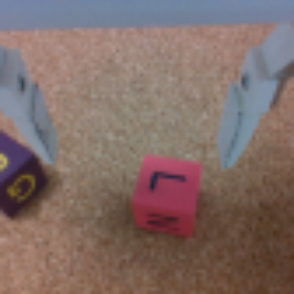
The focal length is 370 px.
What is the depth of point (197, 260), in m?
0.216
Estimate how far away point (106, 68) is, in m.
0.311
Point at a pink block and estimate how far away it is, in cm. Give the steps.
Position in the image: (166, 194)
Endpoints: (159, 230), (174, 158)
Size in the image = √((174 - 159)² + (230 - 158)²) = 74 px
True size ≈ 4.3 cm
Depth = focal length × true size / size in the image = 370 × 4.3 / 74 = 21.5 cm
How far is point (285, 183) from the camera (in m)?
0.241
